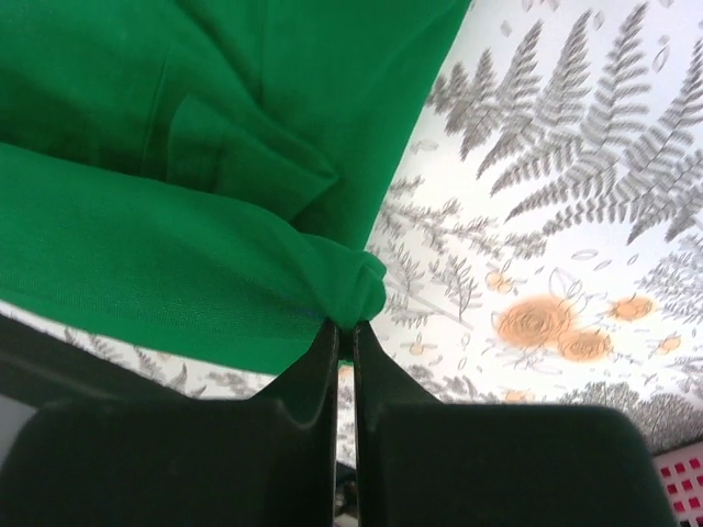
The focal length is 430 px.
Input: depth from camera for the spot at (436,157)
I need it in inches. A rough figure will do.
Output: 8
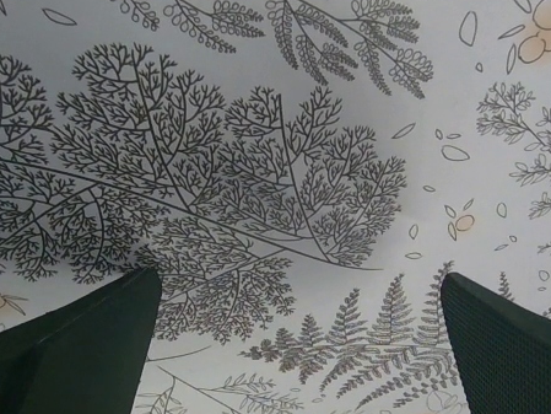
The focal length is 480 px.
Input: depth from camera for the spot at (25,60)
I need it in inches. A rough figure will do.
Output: 4
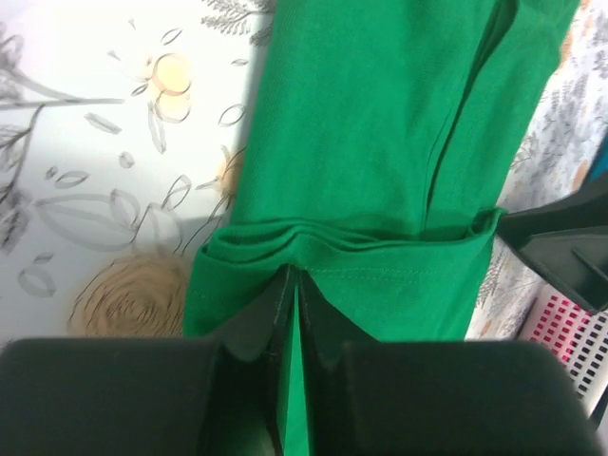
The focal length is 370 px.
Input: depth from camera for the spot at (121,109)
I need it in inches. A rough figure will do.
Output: 4
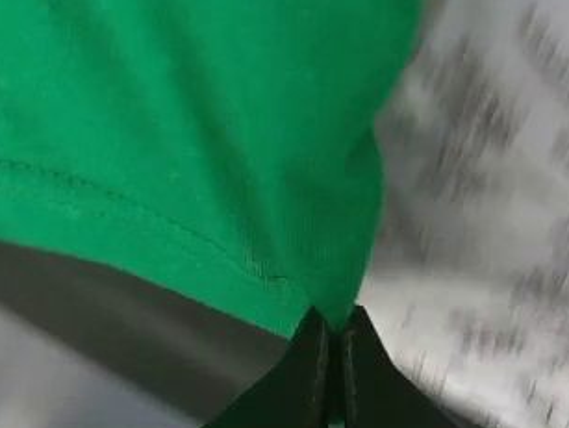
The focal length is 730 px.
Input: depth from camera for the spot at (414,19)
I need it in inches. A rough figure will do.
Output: 4
